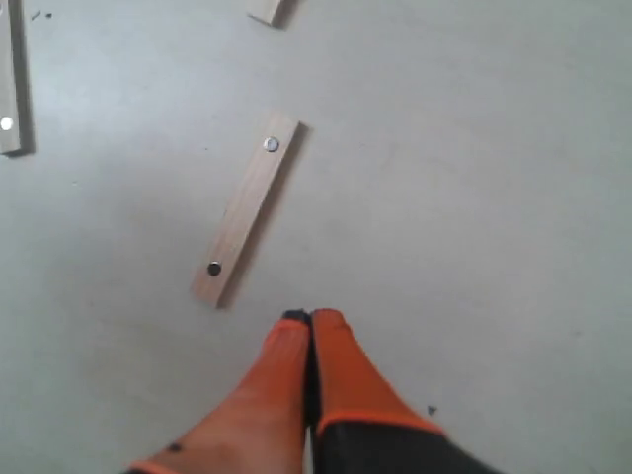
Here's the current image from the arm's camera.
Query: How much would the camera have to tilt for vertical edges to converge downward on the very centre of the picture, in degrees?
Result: 13
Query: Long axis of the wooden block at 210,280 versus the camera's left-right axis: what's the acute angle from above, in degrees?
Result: 65
